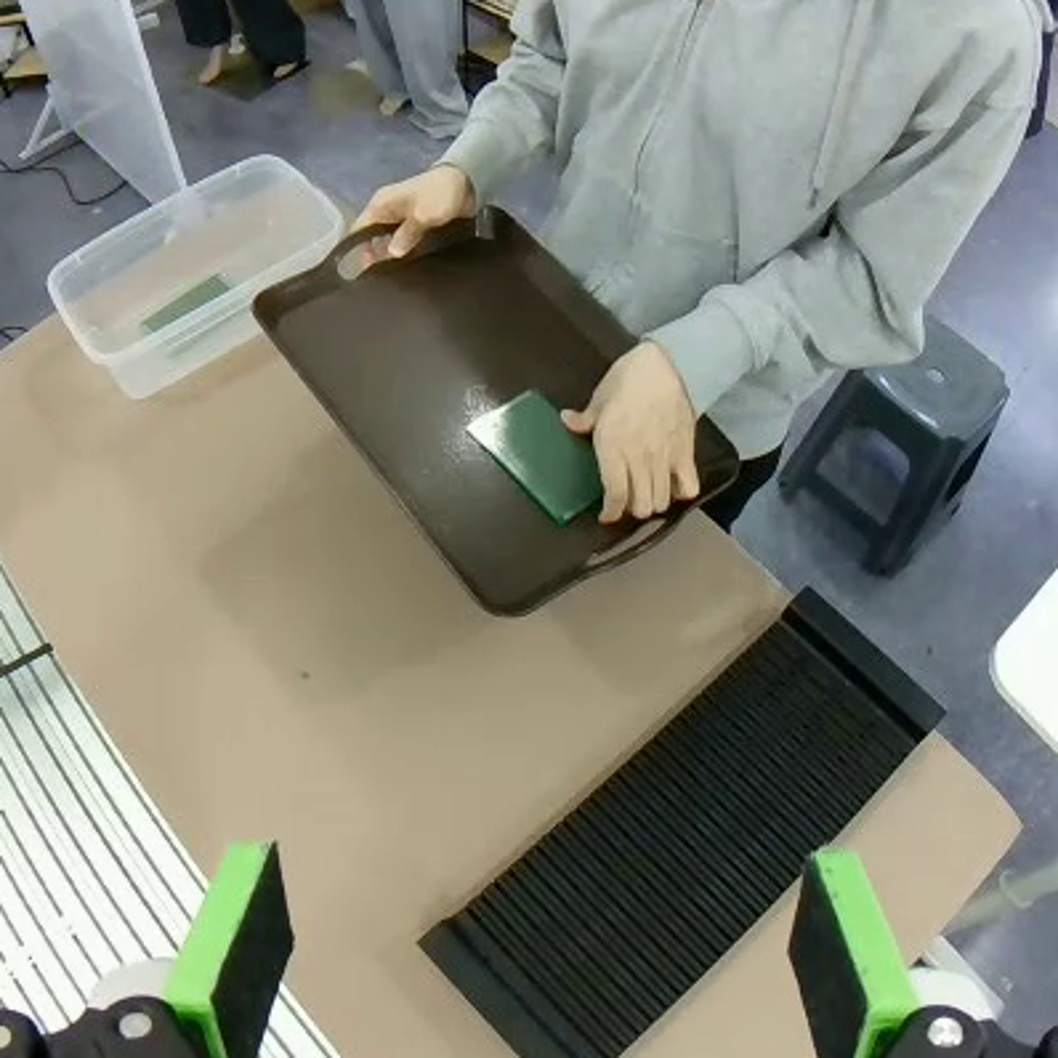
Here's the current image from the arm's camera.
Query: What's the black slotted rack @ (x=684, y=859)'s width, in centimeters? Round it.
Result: 18 cm.
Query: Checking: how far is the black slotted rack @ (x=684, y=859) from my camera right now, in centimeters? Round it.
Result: 78 cm.
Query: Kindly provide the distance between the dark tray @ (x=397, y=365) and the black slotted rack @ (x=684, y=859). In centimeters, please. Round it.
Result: 50 cm.
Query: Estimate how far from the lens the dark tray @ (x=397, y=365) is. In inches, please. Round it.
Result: 32 in.
